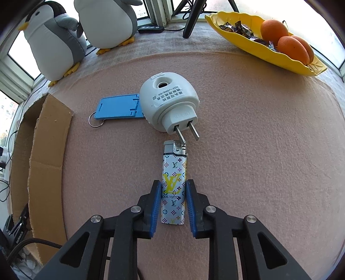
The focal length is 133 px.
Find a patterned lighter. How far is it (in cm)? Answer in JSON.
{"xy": [174, 185], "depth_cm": 11.3}
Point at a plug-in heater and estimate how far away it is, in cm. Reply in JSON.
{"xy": [166, 101], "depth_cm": 9.4}
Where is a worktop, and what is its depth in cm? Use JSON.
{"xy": [248, 161], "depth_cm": 12.1}
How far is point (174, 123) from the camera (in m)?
0.098
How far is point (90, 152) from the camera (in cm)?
15.0
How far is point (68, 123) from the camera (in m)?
0.161
